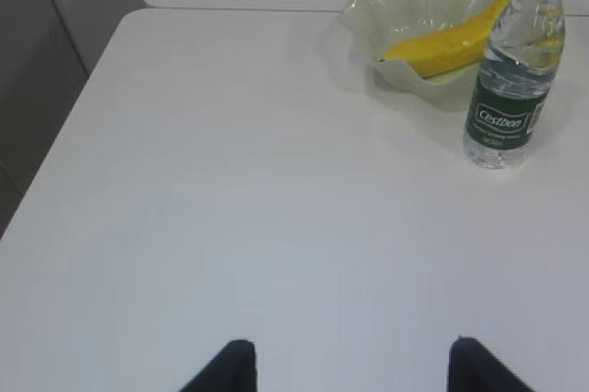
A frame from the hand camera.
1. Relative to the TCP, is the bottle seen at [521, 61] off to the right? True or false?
True
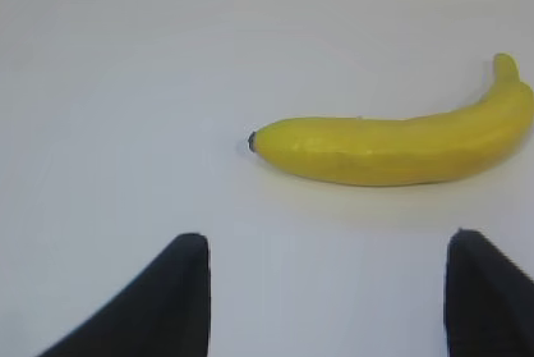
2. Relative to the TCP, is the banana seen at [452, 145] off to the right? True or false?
True
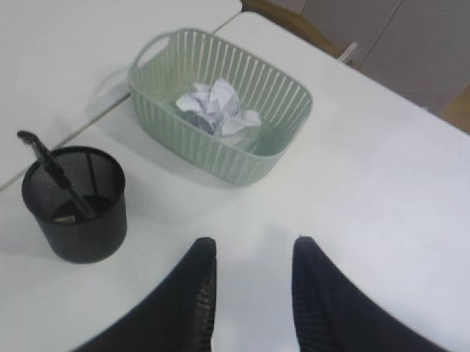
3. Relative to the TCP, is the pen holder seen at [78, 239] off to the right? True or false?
False
